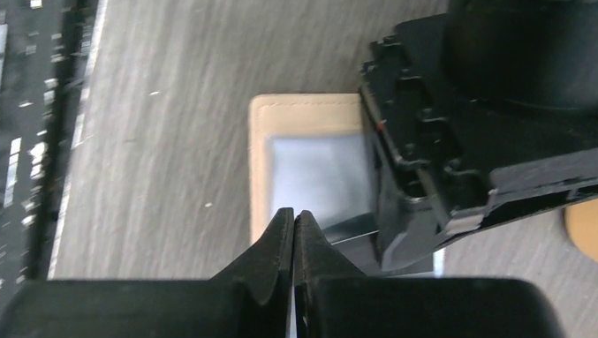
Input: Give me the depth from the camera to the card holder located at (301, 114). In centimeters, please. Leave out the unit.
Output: 16.6
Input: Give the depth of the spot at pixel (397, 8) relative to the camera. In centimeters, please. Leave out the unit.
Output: 16.3
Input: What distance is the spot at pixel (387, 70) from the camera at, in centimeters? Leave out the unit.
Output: 13.1
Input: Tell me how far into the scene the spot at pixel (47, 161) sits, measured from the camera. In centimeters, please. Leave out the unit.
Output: 15.2
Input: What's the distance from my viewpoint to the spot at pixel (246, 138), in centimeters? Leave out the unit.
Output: 16.6
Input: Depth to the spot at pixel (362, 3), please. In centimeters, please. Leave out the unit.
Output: 15.9
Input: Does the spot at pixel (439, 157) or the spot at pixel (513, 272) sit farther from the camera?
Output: spot at pixel (513, 272)
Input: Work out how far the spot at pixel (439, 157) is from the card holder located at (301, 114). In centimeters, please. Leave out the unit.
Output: 7.6
